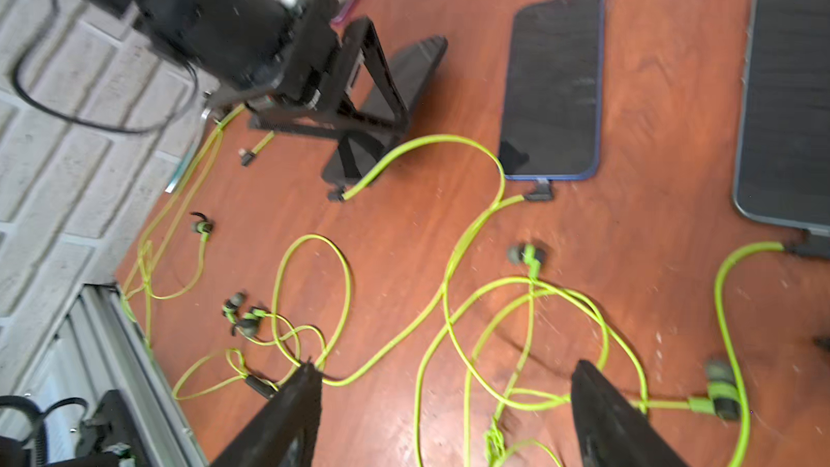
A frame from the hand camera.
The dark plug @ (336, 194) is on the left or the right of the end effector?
Looks like left.
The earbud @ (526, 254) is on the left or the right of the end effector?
Looks like right.
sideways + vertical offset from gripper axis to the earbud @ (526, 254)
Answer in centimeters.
In the gripper's own frame, pointing the fingers straight at the earbud @ (526, 254) calls for a shift of 4.9 centimeters right and 4.8 centimeters down.
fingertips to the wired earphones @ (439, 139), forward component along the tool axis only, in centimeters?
21.6 centimeters along the approach axis.
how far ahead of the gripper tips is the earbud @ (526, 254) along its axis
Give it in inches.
I'd say 4.7 inches.
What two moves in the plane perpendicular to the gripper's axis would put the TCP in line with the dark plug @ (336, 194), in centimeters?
Move the gripper 9.8 centimeters left and 5.4 centimeters down.
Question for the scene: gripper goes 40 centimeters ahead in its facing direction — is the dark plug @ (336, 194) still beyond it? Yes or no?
no
